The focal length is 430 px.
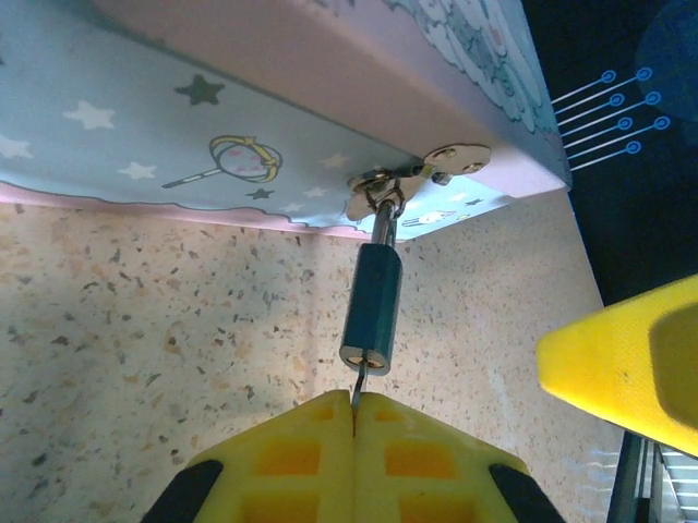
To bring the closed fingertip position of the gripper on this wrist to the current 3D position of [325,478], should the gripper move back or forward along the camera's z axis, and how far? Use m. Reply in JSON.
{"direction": "back", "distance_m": 0.033}

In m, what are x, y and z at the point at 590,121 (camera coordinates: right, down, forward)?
(0.361, -0.209, 0.629)

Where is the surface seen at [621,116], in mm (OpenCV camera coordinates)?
(392, -209, 605)

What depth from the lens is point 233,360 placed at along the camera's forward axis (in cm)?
11.3

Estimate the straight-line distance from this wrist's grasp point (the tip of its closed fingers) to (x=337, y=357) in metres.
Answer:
0.05

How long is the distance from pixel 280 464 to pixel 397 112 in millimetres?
63

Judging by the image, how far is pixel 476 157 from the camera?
98mm

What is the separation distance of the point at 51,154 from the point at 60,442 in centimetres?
5.3

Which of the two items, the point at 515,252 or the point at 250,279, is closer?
the point at 250,279

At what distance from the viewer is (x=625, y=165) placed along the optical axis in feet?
1.98

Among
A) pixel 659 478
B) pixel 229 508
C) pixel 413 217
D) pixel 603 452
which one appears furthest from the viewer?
pixel 659 478

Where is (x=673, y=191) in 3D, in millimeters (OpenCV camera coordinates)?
(442, -95, 572)

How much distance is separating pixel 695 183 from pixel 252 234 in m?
0.66

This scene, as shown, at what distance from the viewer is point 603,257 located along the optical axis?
2.056ft

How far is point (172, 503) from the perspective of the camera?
5.5cm

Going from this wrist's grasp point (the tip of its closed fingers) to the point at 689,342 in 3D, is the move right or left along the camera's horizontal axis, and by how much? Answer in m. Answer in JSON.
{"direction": "right", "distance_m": 0.047}

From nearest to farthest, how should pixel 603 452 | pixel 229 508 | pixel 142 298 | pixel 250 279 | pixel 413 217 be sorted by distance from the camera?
pixel 229 508 < pixel 142 298 < pixel 250 279 < pixel 413 217 < pixel 603 452

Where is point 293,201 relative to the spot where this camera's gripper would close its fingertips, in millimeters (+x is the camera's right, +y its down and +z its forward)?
(-16, -50, 18)

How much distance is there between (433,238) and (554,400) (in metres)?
0.17

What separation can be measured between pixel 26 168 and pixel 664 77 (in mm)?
735

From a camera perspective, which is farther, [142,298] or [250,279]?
[250,279]

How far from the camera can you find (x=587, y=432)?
0.35m

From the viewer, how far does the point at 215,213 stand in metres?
0.11

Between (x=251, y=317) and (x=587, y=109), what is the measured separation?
0.68 meters

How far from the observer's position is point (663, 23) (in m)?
0.57

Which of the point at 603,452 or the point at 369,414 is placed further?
the point at 603,452

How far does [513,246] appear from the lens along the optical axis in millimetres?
328
